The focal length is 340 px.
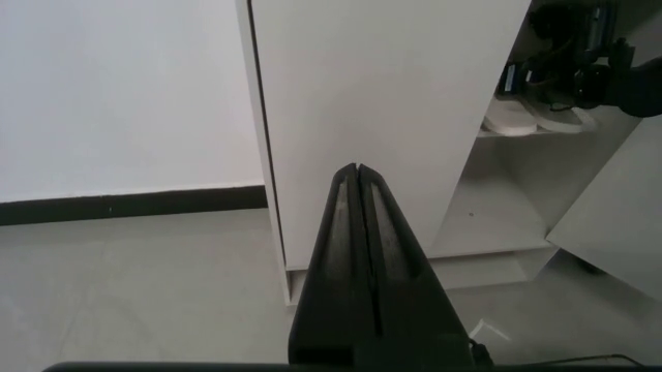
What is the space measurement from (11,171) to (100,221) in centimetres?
16.9

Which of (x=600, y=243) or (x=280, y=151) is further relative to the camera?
(x=600, y=243)

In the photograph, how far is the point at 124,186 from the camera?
25.87 inches

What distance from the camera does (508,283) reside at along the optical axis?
635mm

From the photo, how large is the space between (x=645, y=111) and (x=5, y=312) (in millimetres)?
944

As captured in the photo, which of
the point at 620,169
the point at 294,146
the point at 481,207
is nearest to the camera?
the point at 294,146

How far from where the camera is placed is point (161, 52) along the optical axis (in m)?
0.502

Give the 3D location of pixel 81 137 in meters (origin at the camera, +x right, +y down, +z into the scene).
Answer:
(-0.434, -0.090, 0.581)

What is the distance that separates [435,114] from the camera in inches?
13.00

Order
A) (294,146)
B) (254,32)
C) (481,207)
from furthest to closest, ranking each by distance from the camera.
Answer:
(481,207), (294,146), (254,32)

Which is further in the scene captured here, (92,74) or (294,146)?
(92,74)

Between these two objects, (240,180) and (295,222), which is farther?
(240,180)

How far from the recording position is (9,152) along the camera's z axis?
58.3cm

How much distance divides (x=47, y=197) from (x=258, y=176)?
0.415 metres

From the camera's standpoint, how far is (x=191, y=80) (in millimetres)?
535

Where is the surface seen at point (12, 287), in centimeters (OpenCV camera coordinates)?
(-57.7, 18.0, 60.5)

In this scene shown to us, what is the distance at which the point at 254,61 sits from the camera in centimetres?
26.8

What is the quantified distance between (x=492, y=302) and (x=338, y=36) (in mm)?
560

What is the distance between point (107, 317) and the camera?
57.7 centimetres

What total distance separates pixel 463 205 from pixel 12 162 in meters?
0.814

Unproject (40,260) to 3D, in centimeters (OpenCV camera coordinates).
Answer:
(-55.4, 13.8, 63.6)

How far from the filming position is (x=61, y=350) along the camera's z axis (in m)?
0.543

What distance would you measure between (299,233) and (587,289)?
1.917 feet
